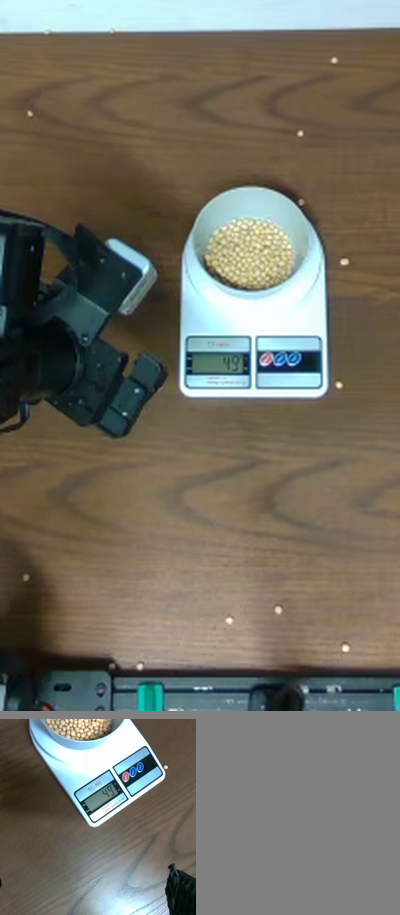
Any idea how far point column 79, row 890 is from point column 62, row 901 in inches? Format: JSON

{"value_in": 1.2}

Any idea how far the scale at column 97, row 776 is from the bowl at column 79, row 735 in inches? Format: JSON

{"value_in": 2.4}

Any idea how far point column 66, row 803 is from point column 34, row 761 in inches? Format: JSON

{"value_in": 3.4}

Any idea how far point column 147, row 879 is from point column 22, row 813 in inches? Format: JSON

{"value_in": 8.7}

